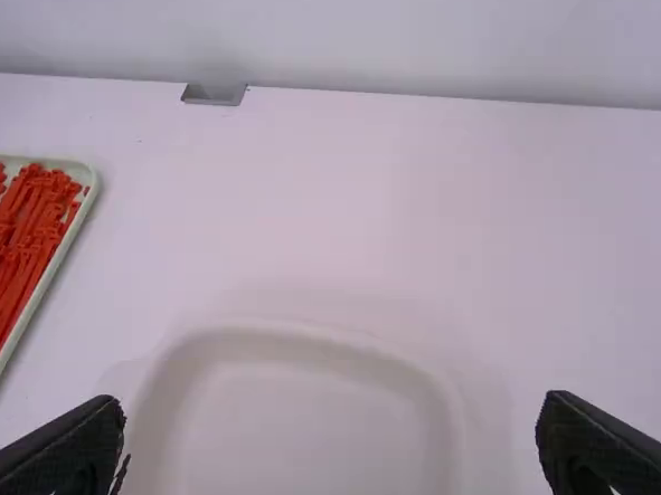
> How far is the spot at pixel (32, 72) from me, looking through this camera? Use inches. Leave out the unit.
20
> How far is the spot at pixel (43, 293) from me, looking through this camera? Use inches. Leave out the unit.
13
> What distance is the dish at (305, 336) from the camera at? Use inches. Leave out the unit.
11
> Depth of the spot at pixel (230, 367) from the viewer? Use inches. Leave out the unit.
12
